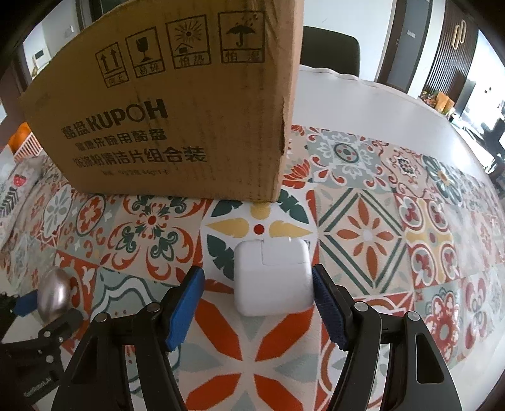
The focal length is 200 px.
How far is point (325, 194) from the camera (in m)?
0.16
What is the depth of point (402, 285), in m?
0.12
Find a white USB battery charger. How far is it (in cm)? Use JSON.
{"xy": [272, 273], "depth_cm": 10.2}
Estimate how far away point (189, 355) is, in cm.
10.0
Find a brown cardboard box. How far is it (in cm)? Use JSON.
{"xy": [172, 97], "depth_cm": 7.4}
